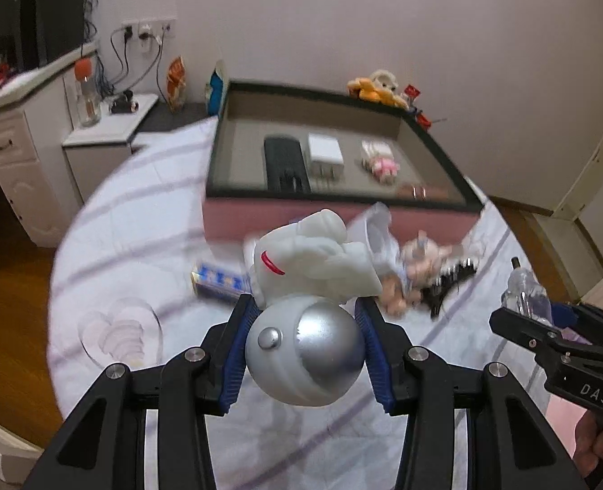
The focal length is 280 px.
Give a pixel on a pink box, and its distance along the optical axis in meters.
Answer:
[272,213], 0.214 meters

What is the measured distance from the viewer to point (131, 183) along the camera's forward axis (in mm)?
246

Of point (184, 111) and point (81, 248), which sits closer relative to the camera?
point (81, 248)

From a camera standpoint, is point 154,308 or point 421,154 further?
point 421,154

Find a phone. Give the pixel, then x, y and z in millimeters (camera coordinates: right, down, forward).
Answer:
(285, 159), at (-18, -95, 297)

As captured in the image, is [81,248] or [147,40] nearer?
[81,248]

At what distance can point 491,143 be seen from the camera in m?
1.36

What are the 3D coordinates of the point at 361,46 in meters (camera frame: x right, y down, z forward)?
(0.252, -0.826, 0.922)

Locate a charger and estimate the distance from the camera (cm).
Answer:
(325,153), 30.3 cm

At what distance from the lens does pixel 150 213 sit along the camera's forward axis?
0.23 metres

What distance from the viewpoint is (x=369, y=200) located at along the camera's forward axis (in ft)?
0.73

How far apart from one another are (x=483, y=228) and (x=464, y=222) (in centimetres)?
9.4

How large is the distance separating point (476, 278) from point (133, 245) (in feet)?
1.12

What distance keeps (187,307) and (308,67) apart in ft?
3.71

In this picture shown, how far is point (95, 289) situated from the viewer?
0.556 ft

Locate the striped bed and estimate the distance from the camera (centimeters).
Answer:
[130, 227], 21.3 centimeters

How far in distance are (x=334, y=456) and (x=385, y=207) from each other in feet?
0.62

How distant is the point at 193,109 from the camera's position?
0.97 metres

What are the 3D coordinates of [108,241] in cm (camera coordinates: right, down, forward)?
(-16.7, 0.0, 19.8)

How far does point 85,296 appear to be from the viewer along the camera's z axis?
0.16 meters

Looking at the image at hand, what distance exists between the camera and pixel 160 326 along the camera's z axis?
0.17 meters
